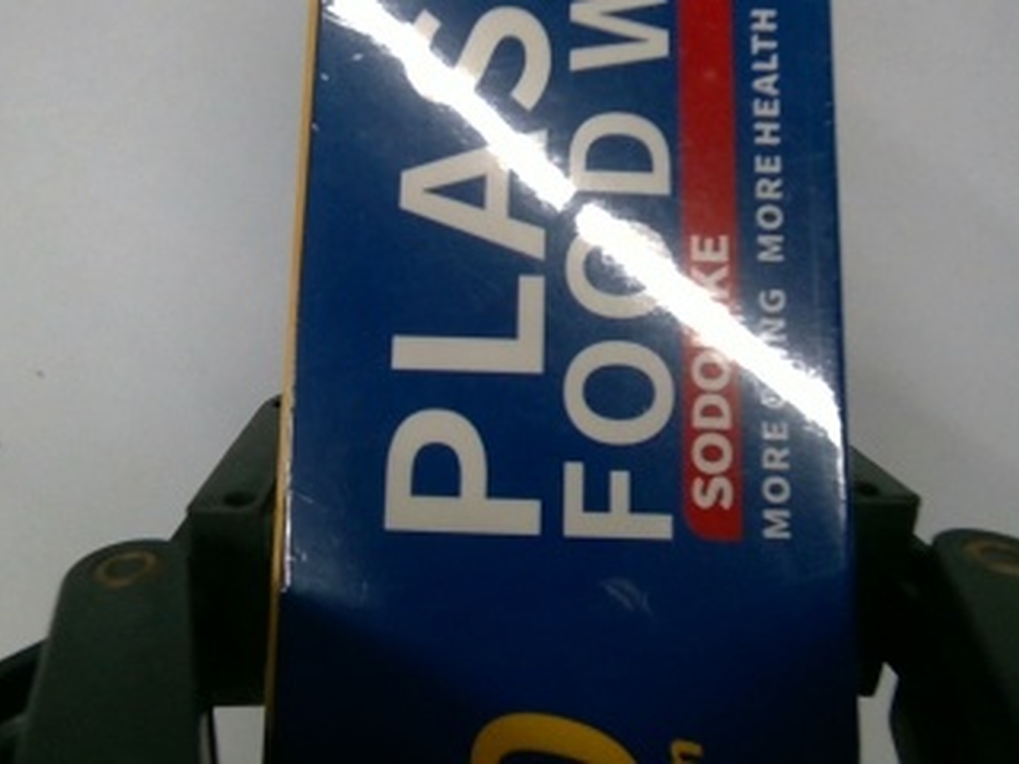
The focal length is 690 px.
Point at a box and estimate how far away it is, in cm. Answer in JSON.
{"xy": [568, 549], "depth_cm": 5.7}
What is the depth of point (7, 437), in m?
0.115
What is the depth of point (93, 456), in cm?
11.5
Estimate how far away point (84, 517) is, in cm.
11.4
